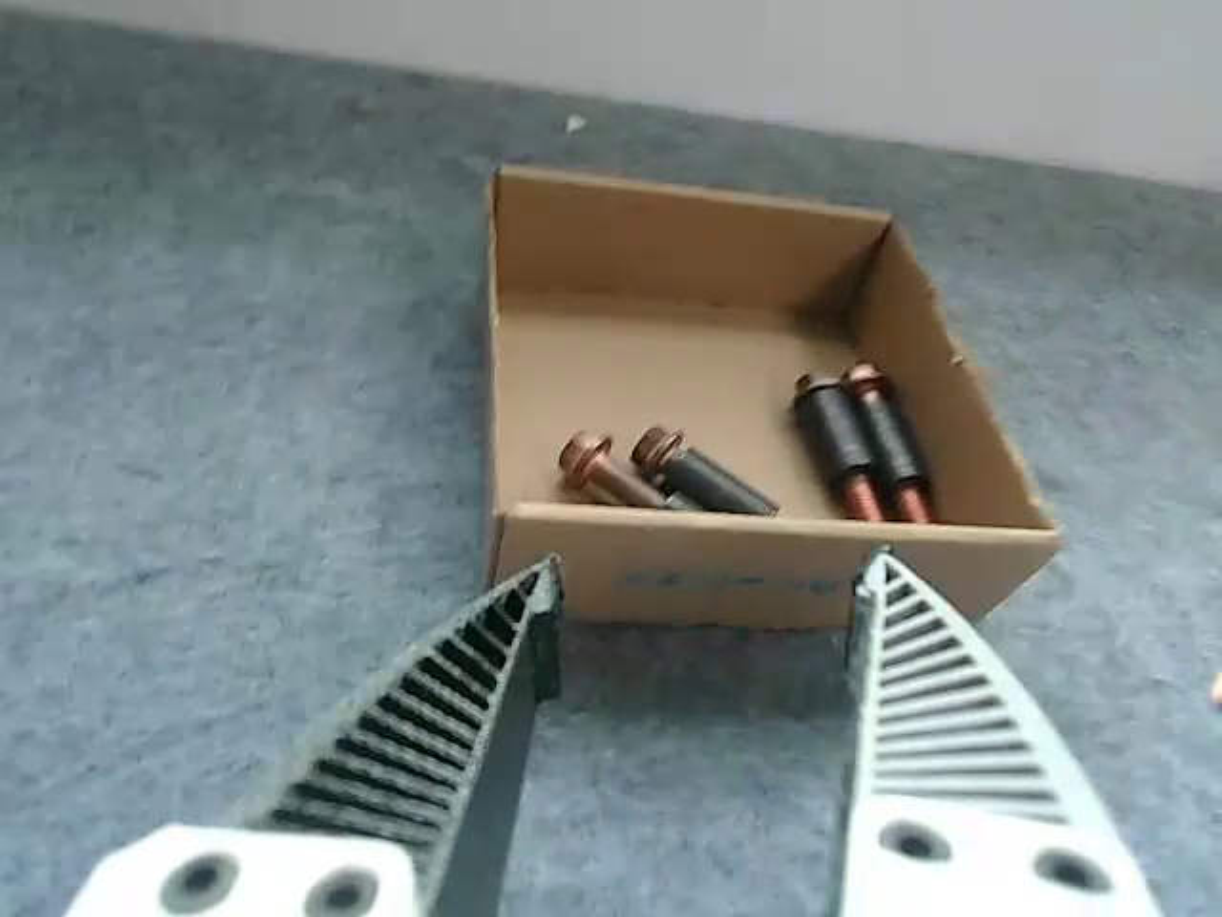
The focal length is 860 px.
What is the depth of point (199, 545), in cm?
23.7
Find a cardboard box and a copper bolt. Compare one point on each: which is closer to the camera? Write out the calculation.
Cardboard box: pixel (652, 304), depth ≈ 33.9 cm
Copper bolt: pixel (587, 463), depth ≈ 26.0 cm
Compare the depths: 26.0 < 33.9
Closer: copper bolt
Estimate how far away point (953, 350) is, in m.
0.29
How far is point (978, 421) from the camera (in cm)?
27.3
